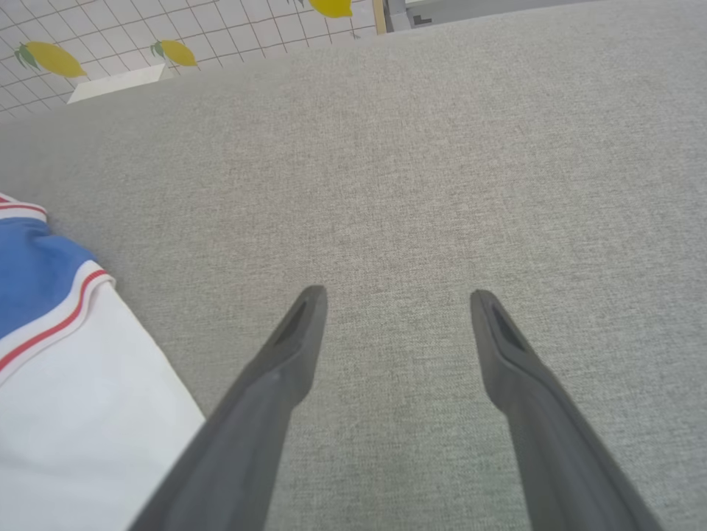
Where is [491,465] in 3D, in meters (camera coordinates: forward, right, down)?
(0.129, 0.051, 0.074)

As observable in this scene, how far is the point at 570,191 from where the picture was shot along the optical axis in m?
0.180

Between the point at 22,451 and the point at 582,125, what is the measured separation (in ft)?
1.074

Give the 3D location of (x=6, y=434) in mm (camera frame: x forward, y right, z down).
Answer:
(169, -156, 76)

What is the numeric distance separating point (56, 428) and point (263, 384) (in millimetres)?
154

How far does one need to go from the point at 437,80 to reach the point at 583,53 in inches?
4.15

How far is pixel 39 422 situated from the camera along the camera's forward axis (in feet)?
0.555

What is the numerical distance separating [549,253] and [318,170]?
0.444 feet

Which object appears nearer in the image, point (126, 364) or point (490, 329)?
point (490, 329)

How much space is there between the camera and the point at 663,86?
0.208 m

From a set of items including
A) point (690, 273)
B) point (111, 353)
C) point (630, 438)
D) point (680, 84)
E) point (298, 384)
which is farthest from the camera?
point (680, 84)

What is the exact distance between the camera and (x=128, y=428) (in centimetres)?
16.2

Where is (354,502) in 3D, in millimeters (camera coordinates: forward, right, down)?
(134, 1, 88)

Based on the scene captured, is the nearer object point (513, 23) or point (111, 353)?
point (111, 353)

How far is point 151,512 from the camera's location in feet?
0.177

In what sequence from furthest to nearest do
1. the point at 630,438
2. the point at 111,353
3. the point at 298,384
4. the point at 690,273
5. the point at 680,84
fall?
the point at 680,84, the point at 111,353, the point at 690,273, the point at 630,438, the point at 298,384

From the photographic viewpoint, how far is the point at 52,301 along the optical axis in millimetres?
197

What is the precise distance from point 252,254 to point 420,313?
0.308 ft

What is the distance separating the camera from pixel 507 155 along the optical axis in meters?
0.199

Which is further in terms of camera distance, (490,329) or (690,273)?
(690,273)

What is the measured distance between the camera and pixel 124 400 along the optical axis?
168mm

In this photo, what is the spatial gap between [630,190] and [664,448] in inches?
4.84

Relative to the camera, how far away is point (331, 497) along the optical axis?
0.137m
